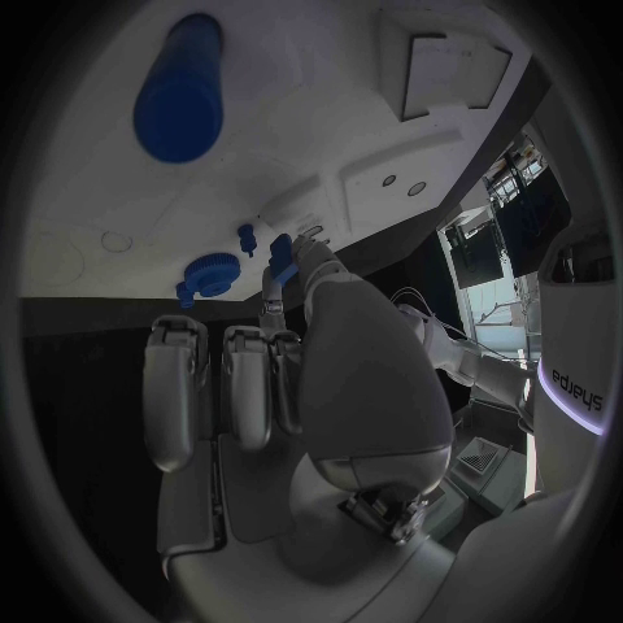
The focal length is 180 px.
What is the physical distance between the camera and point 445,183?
152mm

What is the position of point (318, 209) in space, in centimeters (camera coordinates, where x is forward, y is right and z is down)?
(14.3, 0.9, -7.1)

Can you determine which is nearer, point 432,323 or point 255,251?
point 255,251

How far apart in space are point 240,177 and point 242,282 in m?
0.167

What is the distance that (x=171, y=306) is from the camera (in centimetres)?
21.1

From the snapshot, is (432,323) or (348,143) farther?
(432,323)

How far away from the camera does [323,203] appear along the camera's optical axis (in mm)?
138

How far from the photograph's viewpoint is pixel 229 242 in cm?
14.5

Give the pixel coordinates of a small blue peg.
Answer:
[278,255]

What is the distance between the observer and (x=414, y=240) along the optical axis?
1.324 feet

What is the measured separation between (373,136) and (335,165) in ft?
0.103

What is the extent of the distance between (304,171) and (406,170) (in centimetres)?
9.1

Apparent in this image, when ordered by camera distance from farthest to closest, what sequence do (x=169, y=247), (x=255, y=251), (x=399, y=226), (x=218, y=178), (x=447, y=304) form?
(x=447, y=304)
(x=399, y=226)
(x=255, y=251)
(x=169, y=247)
(x=218, y=178)

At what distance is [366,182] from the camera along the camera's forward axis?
124mm

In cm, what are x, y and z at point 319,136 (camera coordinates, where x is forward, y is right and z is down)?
(8.2, 0.7, -8.1)

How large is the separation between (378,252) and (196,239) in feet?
1.248

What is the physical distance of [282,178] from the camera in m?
0.104

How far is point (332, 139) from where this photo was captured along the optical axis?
0.282 feet
